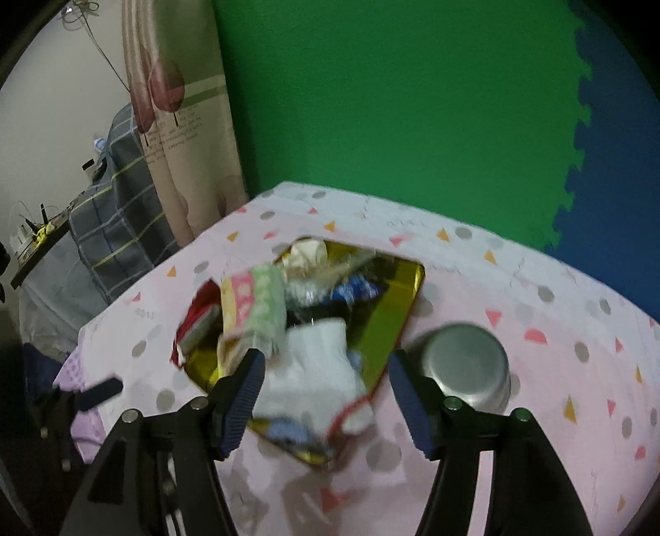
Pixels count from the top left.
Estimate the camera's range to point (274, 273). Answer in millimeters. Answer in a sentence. Looking through the camera, point (274, 273) is about 245mm away.
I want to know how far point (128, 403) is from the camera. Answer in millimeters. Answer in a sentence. The scene depth at point (128, 403) is 233mm.
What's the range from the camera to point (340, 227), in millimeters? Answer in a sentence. The distance from the camera to point (340, 227) is 427mm.
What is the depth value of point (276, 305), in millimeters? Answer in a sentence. Relative to the camera, point (276, 305) sits at a depth of 213mm.
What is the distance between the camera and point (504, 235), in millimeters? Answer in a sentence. The scene depth at point (504, 235) is 349mm.
